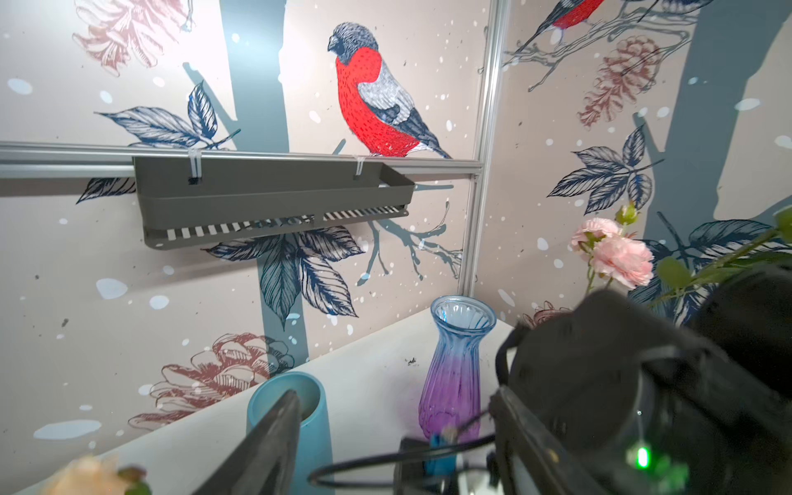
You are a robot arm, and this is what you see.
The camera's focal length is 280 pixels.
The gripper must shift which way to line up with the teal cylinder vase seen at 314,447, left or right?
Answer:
left
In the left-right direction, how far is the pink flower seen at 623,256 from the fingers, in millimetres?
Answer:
317 millimetres to the right
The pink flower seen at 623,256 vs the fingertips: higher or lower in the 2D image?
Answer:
higher
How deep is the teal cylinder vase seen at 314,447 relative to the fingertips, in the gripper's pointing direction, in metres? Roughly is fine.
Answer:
0.09 metres
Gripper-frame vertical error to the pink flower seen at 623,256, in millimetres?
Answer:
100 millimetres down
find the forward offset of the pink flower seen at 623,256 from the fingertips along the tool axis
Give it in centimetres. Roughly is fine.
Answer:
27 centimetres
